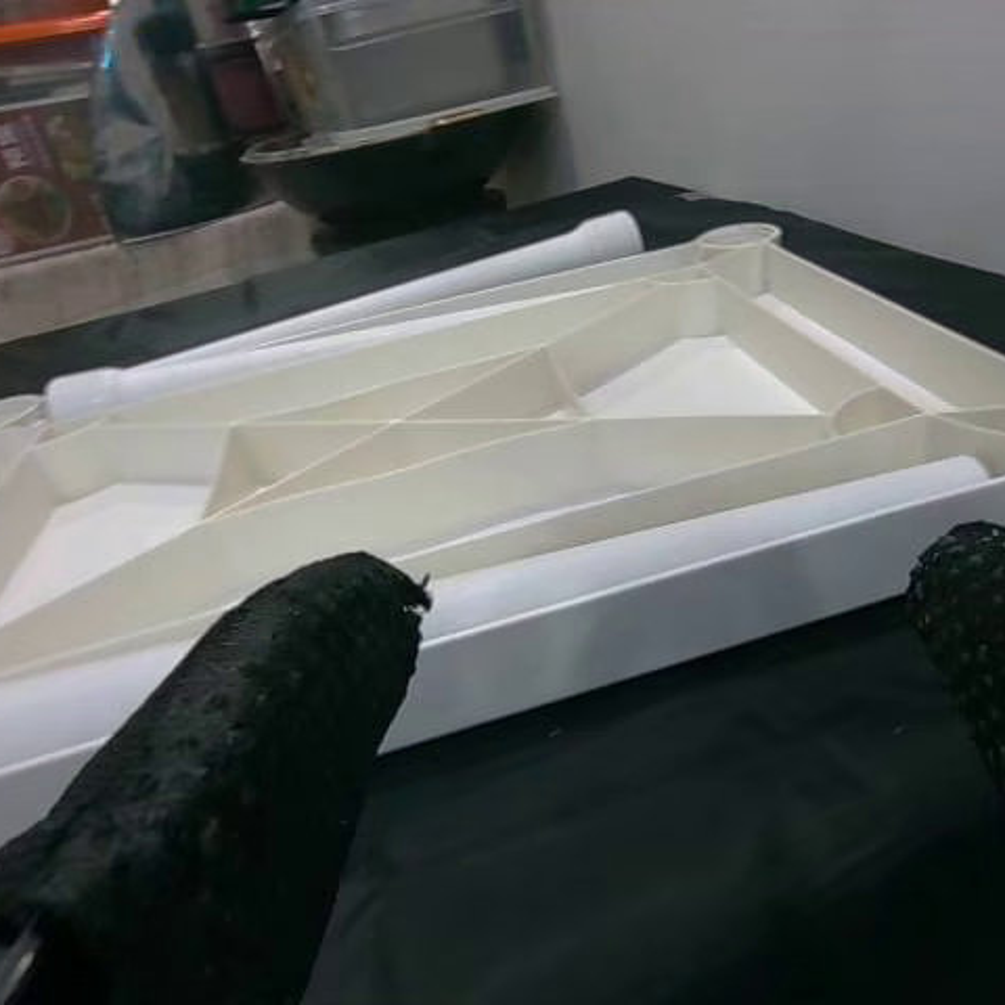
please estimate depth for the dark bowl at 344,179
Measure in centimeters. Approximately 89.0 centimeters.
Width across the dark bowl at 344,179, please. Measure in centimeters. Close to 9.0 centimeters.
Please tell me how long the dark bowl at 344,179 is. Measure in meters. About 0.259 meters, I think.
